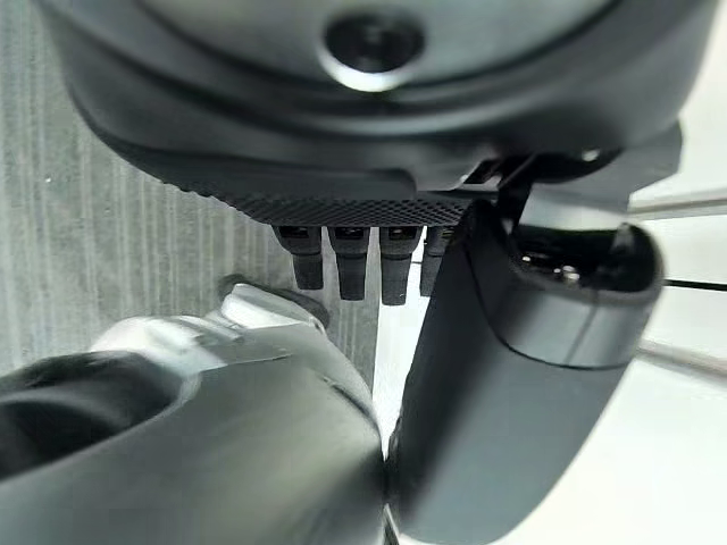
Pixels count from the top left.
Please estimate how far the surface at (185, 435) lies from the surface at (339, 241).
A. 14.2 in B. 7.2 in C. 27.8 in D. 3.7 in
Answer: D
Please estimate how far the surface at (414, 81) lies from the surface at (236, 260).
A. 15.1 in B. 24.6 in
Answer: B
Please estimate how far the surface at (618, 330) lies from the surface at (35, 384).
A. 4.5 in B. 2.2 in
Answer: A
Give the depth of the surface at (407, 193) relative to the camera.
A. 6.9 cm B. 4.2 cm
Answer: A
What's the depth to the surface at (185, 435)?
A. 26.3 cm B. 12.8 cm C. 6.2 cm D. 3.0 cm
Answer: C
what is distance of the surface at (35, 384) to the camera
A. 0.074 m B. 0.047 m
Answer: A
